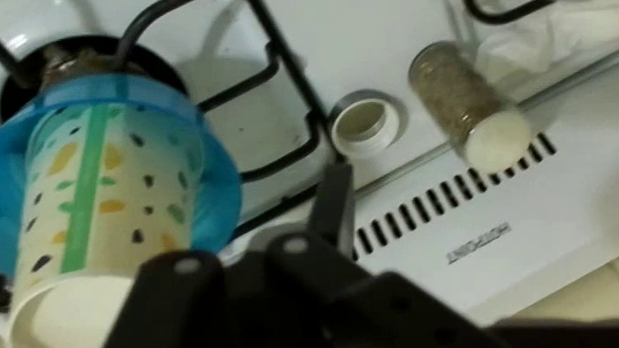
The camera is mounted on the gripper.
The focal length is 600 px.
Measured from the camera, the small jar at x=456, y=96 is 13 inches away.
